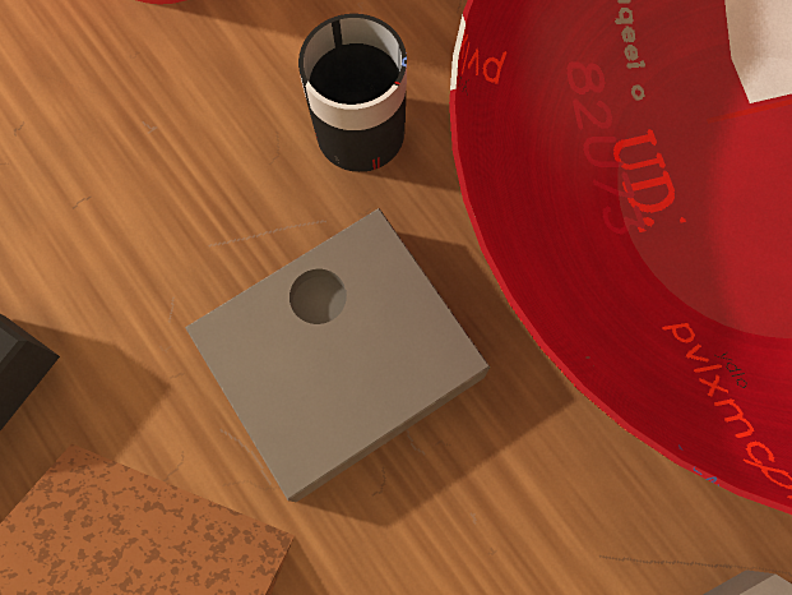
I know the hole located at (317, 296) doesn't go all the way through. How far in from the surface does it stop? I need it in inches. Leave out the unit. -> 0.3
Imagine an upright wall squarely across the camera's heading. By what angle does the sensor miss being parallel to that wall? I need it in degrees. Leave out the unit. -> 74
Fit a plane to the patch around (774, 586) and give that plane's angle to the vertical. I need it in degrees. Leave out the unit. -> 90
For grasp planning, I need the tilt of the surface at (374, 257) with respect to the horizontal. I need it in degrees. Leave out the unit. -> 0
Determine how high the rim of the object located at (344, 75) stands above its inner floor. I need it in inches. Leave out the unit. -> 1.7
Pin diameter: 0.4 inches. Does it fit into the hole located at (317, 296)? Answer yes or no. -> yes
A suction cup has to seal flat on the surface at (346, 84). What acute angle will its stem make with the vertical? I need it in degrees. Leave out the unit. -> 89
